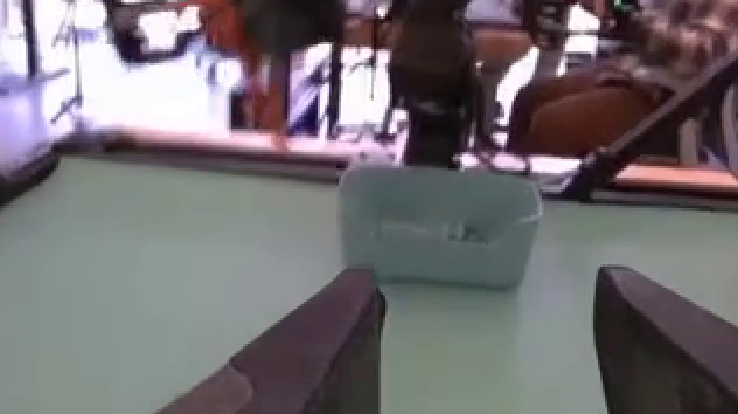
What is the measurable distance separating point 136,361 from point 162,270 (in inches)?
4.90

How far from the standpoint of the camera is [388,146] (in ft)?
2.43

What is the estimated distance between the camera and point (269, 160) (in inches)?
30.85

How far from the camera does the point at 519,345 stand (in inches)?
19.32

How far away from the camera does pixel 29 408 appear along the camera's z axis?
15.58 inches

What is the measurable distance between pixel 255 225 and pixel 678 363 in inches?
23.11

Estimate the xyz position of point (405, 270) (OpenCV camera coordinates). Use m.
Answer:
(0.027, 0.046, 0.557)

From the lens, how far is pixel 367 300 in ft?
0.31

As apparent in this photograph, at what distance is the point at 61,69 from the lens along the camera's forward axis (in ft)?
12.59

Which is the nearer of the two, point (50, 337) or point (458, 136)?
point (50, 337)

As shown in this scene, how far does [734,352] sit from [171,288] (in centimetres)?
48.7

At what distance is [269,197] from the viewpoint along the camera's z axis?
0.72m

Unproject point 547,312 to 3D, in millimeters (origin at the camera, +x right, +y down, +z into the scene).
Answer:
(128, 75, 537)

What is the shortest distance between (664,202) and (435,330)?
386 millimetres

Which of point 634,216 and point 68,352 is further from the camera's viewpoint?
point 634,216

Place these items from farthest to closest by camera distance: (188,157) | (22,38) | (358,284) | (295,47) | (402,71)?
(22,38), (188,157), (402,71), (295,47), (358,284)

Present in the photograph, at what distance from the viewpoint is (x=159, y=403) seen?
0.41m

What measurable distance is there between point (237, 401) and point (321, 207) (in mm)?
638

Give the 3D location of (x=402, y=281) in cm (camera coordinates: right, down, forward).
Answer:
(2.6, 5.5, 56.5)

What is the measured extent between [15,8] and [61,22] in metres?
0.26

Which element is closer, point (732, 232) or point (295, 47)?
point (295, 47)

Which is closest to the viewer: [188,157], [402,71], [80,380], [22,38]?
[80,380]

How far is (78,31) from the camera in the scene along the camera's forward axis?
3.76 metres
